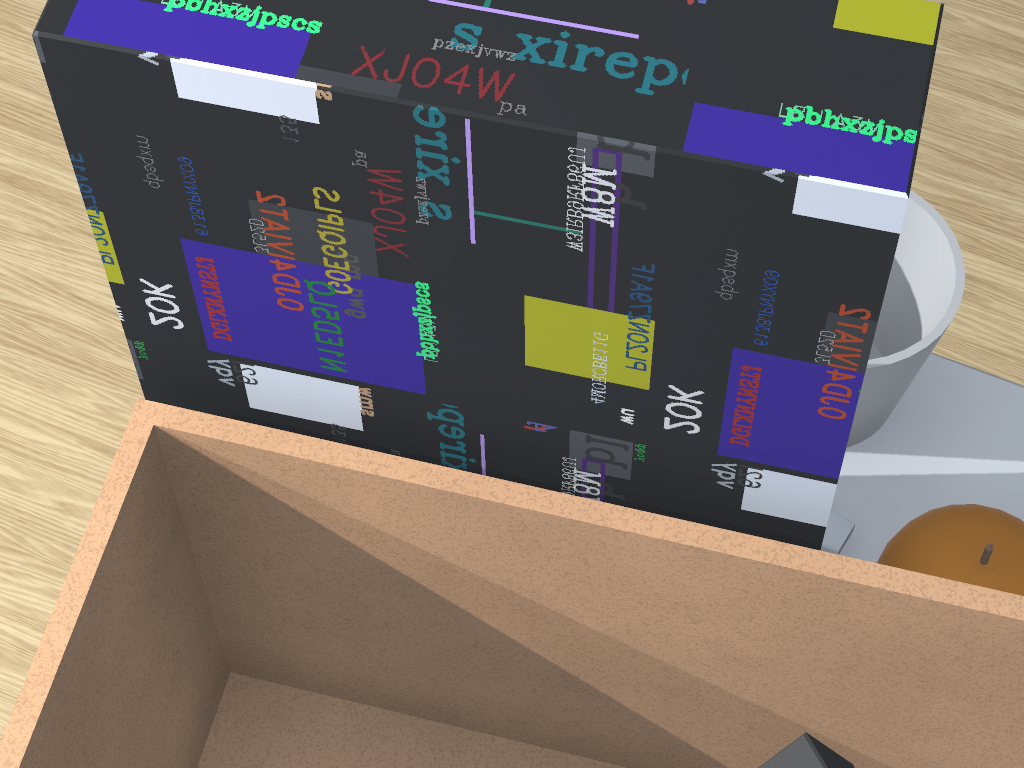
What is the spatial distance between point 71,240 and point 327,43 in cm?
135.6

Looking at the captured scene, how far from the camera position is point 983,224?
5.847 feet

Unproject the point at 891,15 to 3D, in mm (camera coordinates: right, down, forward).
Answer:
(82, -80, 470)

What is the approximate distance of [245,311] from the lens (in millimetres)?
551

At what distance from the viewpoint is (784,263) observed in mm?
476

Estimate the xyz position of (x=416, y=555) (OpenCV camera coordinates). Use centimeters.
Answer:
(-2.7, 4.8, 60.6)

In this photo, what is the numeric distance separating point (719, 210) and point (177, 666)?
26.8 centimetres

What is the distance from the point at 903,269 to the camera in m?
0.749

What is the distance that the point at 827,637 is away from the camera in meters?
0.583

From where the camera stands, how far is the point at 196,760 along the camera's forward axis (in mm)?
702

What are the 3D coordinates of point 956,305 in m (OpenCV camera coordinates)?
(0.145, -0.026, 0.706)

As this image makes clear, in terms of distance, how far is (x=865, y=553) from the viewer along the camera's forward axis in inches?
29.32

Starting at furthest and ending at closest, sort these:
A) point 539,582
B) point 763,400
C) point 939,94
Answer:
point 939,94
point 539,582
point 763,400

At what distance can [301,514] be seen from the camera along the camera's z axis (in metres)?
0.602

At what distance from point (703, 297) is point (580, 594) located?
0.437ft

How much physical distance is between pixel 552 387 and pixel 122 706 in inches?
6.30

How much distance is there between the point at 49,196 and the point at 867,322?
140.6 cm

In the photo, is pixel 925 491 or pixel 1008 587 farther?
pixel 925 491

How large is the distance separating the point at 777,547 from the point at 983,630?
2.24 inches

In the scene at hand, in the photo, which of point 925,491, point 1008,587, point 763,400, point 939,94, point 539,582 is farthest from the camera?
point 939,94

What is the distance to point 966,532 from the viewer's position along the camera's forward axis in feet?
2.249

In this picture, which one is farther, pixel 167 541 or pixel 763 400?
pixel 167 541
